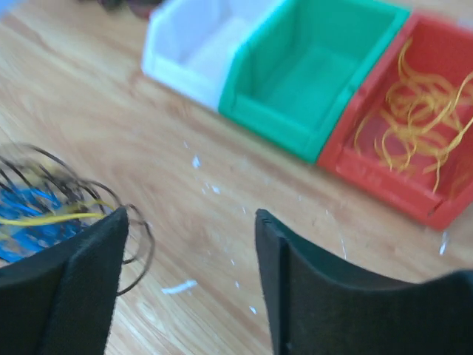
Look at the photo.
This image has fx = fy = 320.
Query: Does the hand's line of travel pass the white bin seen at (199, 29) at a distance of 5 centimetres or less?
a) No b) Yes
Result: a
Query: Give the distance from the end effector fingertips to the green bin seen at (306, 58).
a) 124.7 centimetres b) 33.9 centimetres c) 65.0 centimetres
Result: b
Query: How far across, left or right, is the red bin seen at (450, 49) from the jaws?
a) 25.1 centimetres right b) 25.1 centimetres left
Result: a
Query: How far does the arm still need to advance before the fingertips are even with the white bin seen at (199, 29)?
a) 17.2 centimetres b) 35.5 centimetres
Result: b
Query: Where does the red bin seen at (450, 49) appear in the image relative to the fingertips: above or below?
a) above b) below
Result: a
